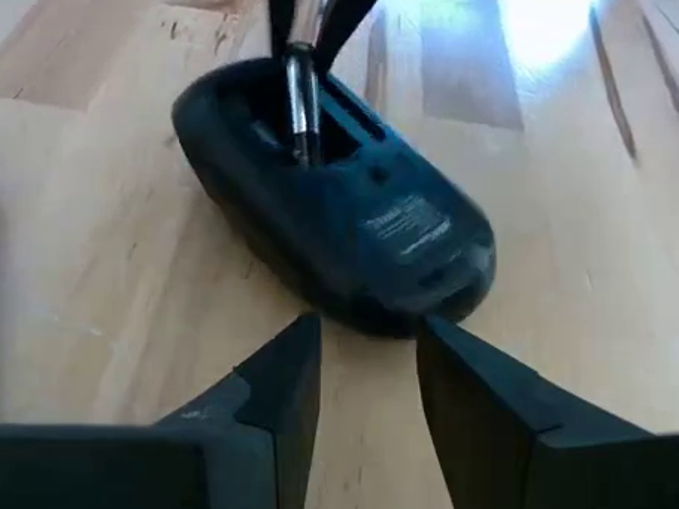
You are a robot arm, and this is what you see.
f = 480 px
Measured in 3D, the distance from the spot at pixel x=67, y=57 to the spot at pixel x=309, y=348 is 190 mm.
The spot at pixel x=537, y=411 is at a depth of 64 mm.
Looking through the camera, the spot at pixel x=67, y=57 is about 203 mm away.
